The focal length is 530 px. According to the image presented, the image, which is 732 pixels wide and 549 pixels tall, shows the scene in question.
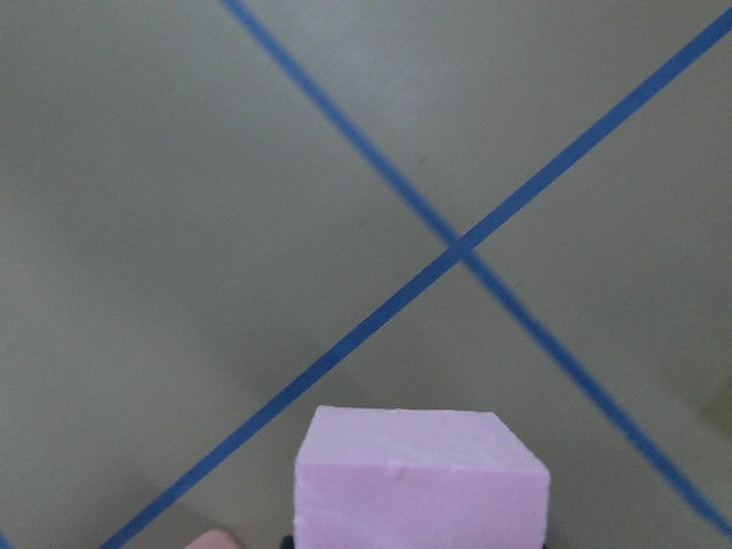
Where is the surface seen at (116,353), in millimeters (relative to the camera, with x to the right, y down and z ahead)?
(-168, 55, 354)

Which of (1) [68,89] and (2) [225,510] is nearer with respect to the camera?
(2) [225,510]

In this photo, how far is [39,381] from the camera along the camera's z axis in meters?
0.364

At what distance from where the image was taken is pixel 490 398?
0.309m

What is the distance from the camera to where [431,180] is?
31.9 cm

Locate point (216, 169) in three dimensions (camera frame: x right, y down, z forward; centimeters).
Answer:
(-9.7, -6.7, 34.3)

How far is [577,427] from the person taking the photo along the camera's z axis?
0.300 m

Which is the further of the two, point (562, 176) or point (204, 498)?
point (204, 498)

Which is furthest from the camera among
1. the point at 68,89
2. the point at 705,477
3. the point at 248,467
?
the point at 68,89

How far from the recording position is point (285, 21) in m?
0.337

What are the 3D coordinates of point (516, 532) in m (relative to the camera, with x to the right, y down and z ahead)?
(0.033, 0.057, 0.115)

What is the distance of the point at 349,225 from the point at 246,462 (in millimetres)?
164

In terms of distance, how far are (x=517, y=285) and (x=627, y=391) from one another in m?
0.084

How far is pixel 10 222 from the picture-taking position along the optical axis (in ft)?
1.214

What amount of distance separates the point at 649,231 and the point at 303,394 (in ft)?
0.735

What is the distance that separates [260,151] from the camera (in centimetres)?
33.8

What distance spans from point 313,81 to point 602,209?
0.190m

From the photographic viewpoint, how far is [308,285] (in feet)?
1.085

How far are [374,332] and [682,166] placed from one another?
7.82 inches

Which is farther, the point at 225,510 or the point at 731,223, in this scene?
the point at 225,510

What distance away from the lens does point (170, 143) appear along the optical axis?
349 millimetres

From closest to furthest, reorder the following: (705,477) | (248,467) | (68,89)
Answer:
(705,477)
(248,467)
(68,89)

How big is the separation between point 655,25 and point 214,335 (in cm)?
32.2
